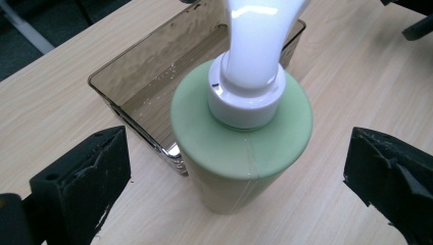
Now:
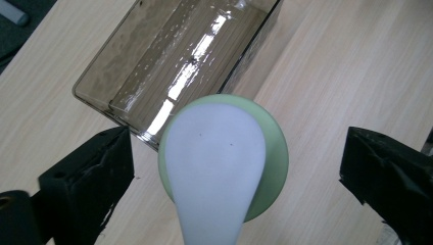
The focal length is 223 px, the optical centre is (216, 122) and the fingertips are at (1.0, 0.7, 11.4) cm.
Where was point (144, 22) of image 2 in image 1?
[170, 44]
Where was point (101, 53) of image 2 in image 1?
[126, 54]
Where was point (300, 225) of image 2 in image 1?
out of view
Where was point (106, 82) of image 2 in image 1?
[121, 85]
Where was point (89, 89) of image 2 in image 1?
[104, 84]
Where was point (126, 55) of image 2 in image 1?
[146, 67]
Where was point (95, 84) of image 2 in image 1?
[111, 82]
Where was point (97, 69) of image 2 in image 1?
[118, 68]
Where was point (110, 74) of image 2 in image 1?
[127, 79]
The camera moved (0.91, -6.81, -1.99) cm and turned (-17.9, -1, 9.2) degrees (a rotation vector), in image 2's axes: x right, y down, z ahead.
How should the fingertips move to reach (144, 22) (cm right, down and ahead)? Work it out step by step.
In image 1: (170, 44)
Lens distortion: small
With the camera's turn undone = (170, 44) rotated by (17.9, 1, -9.2) degrees = (146, -36)
Shift in y = -36 - 22 = -58 px
Pixels from centre = -36 - 122 = -158 px
Depth = (focal length * move down - pixels from centre * move ahead) / shift = (223 * (-6.81) - (-158) * (-1.99)) / (-58) = (-1518.63 - 314.42) / (-58) = -1833.05 / (-58) = 31.6 cm
Right of the camera ≈ -10.3 cm
Down from the camera ≈ -14.3 cm
Offset = (right, down, depth) - fingertips = (-10.3, -14.3, 31.6) - (1.0, 0.7, 11.4) = (-11.3, -15.0, 20.2) cm
If I closed now, would that point be between the fingertips? no
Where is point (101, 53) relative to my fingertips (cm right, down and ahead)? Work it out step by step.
In image 1: (126, 54)
Lens distortion: small
With the camera's turn undone = (126, 54) rotated by (17.9, 1, -9.2) degrees = (100, -13)
Shift in y = -13 - 53 = -66 px
Pixels from centre = -13 - 122 = -135 px
Depth = (focal length * move down - pixels from centre * move ahead) / shift = (223 * (-6.81) - (-135) * (-1.99)) / (-66) = (-1518.63 - 268.65) / (-66) = -1787.28 / (-66) = 27.1 cm
Right of the camera ≈ -14.1 cm
Down from the camera ≈ -8.5 cm
Offset = (right, down, depth) - fingertips = (-14.1, -8.5, 27.1) - (1.0, 0.7, 11.4) = (-15.1, -9.2, 15.7) cm
If I closed now, would that point be between the fingertips? no
